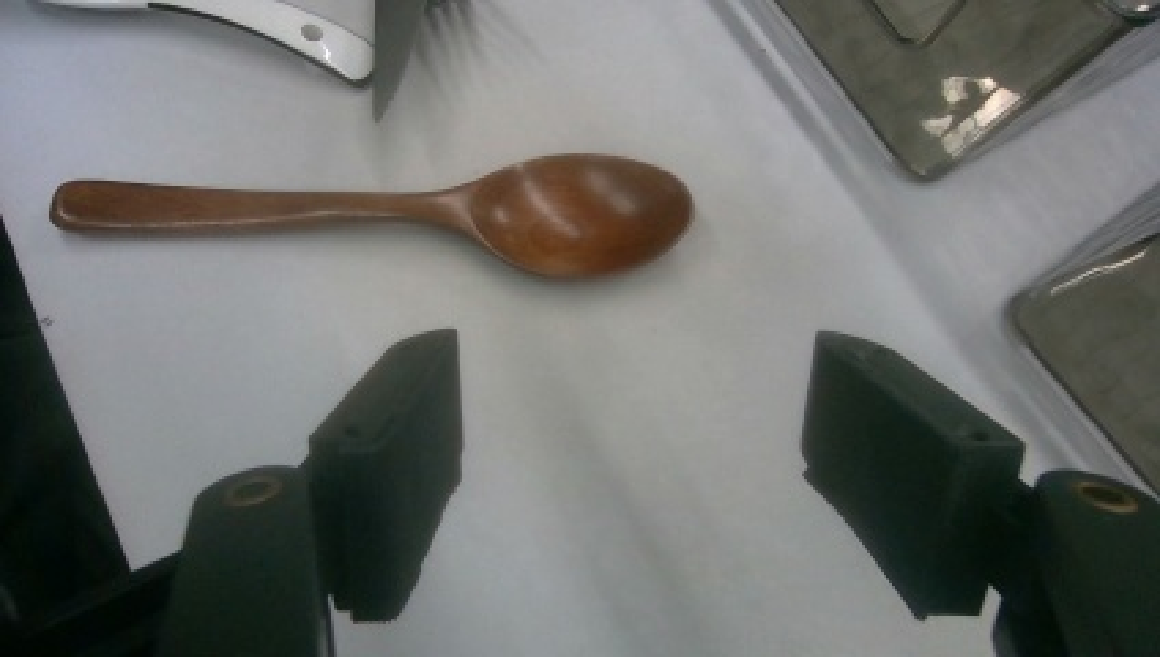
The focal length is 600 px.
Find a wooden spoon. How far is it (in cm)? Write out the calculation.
Position in the image: (578, 214)
Edges: (53, 214), (690, 214)
Span in the image = 690 − 53 = 637 px
Real span ≈ 18.2 cm
Depth = focal length × real span ÷ span in the image = 600 × 18.2 ÷ 637 = 17.1 cm
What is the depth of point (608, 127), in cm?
20.4
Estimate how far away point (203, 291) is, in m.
0.172
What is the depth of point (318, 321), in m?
0.173
